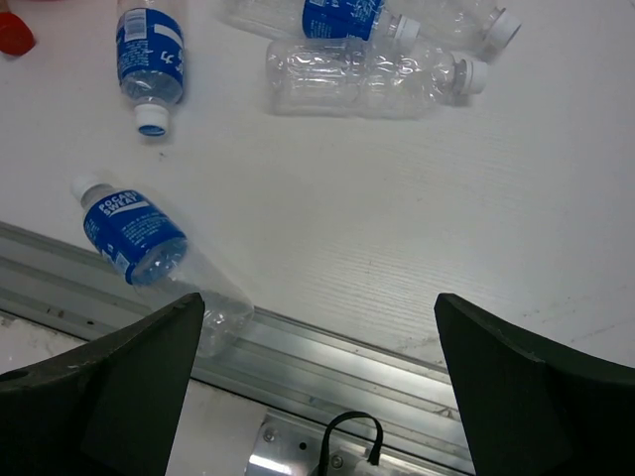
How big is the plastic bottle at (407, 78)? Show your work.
Real size ≈ 22.3 cm
Edge pixels: (267, 77), (485, 80)
Size in pixels = √((485 − 267)² + (80 − 77)²) = 218 px
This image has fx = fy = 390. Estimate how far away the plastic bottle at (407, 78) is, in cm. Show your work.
Distance from the camera = focal length × real size / size in pixels = 390 × 22.3 / 218 = 39.9 cm
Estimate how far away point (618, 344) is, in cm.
35.1
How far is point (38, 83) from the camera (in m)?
0.431
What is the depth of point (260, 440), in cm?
32.3
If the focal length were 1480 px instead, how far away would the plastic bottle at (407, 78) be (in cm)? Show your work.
Distance from the camera = focal length × real size / size in pixels = 1480 × 22.3 / 218 = 151.4 cm
